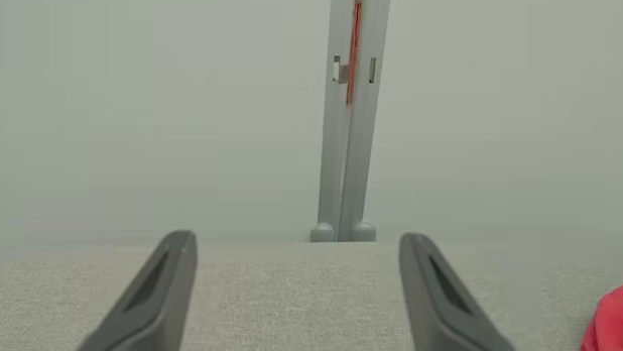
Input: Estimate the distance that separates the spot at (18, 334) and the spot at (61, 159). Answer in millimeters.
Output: 437
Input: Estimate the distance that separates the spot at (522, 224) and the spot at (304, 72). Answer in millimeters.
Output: 461
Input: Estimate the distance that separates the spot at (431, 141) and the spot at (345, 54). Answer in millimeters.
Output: 193
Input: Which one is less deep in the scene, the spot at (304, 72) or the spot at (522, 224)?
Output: spot at (304, 72)
